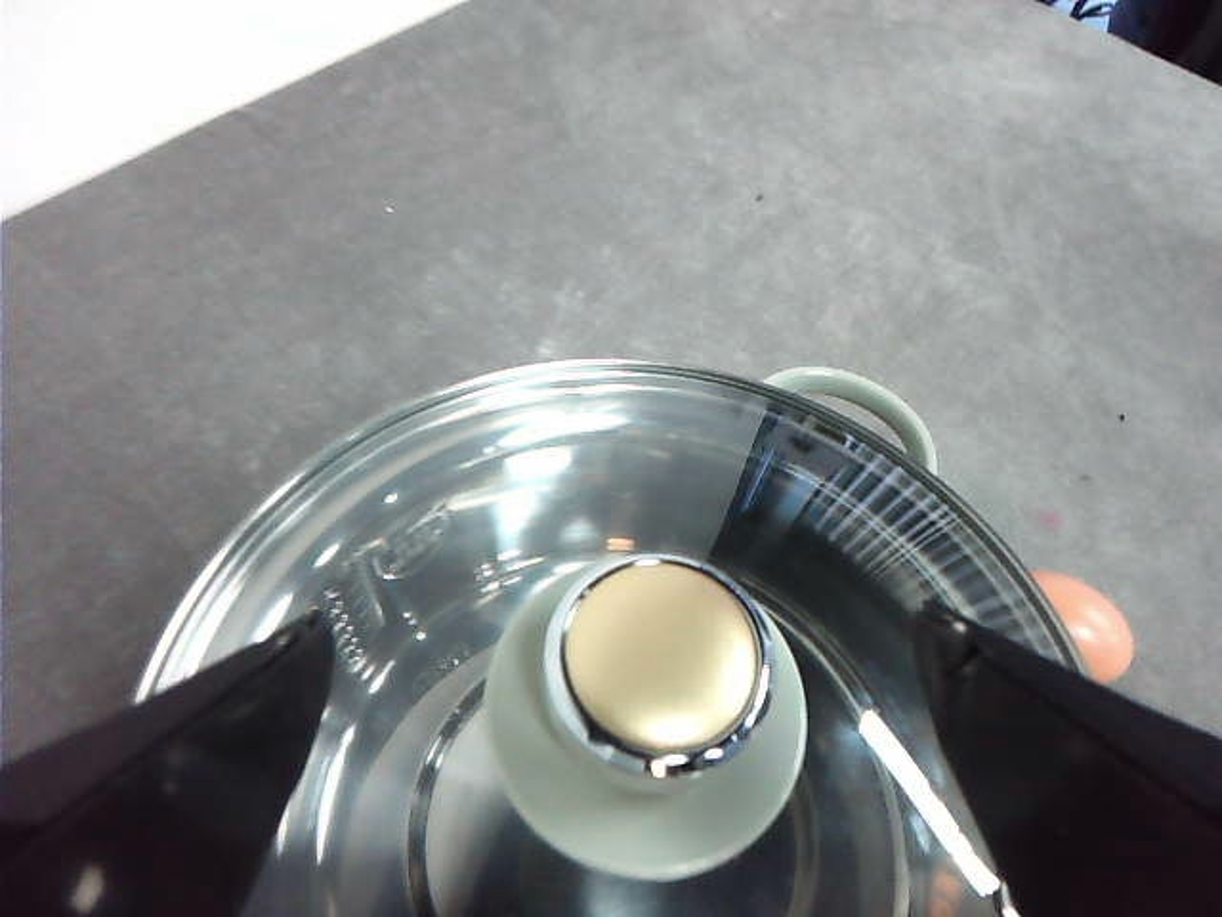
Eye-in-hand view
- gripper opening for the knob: 6.9 cm.
